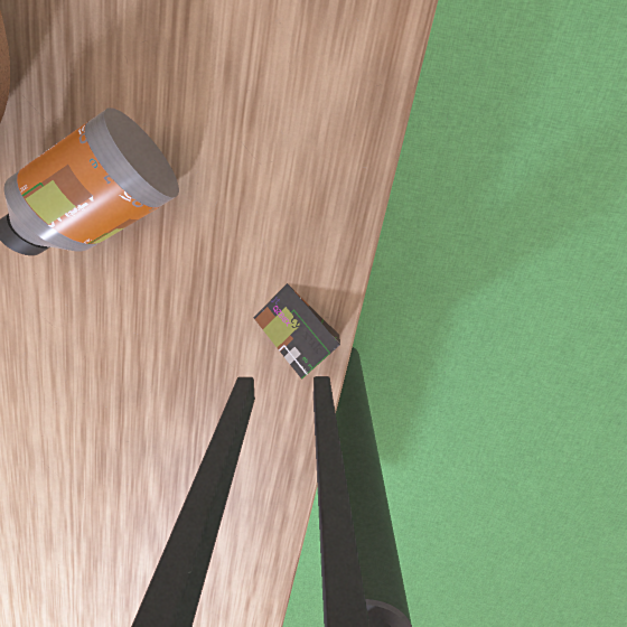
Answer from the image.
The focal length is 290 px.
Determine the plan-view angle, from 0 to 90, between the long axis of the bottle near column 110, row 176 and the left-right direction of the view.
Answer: 26 degrees
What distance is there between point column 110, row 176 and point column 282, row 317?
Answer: 144 millimetres
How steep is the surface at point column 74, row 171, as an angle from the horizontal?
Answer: 4 degrees
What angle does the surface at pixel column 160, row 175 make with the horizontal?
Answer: 90 degrees
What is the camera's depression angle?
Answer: 76 degrees
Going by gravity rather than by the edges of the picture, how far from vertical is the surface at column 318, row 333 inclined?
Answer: 69 degrees
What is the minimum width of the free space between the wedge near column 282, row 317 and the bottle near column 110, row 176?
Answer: 101 millimetres
